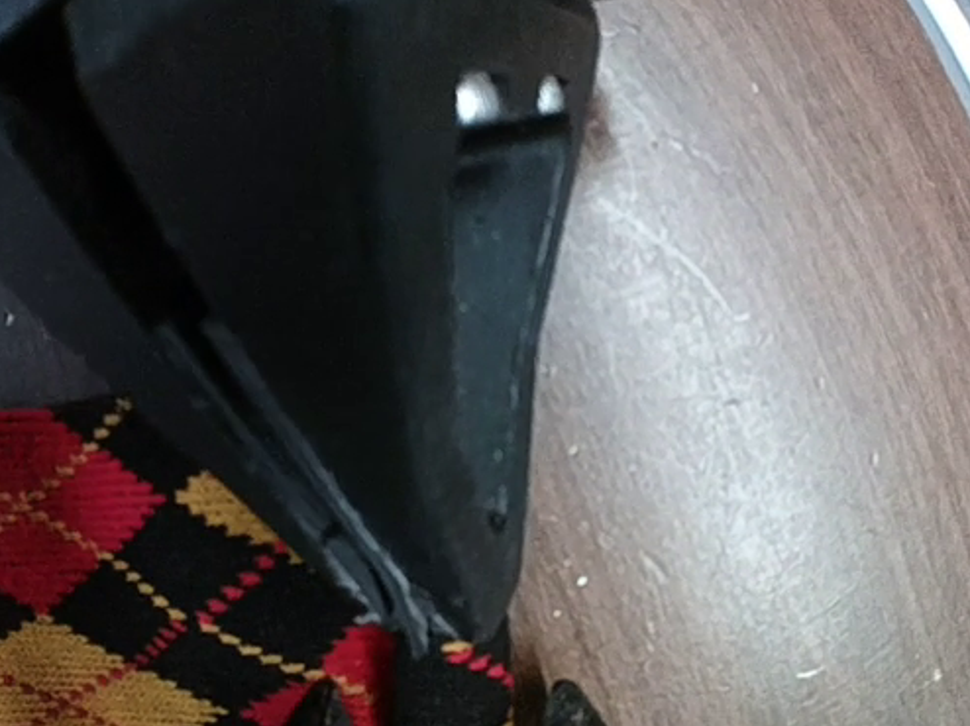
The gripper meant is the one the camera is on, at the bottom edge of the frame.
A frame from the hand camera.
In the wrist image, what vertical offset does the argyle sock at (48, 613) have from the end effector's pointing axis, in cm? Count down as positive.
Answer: -1.2
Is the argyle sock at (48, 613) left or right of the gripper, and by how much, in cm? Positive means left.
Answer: 6.6
